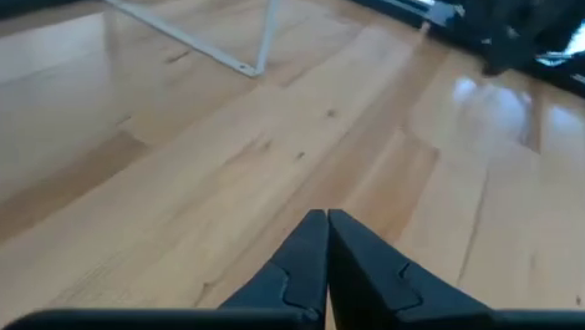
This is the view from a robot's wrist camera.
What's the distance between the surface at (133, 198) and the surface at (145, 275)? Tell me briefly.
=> Just about 5.7 centimetres.
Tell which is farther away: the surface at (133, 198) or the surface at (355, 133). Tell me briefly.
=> It's the surface at (355, 133).
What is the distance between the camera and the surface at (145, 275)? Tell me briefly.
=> It's about 21.6 centimetres away.
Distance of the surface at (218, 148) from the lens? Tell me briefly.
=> Close to 30.4 centimetres.
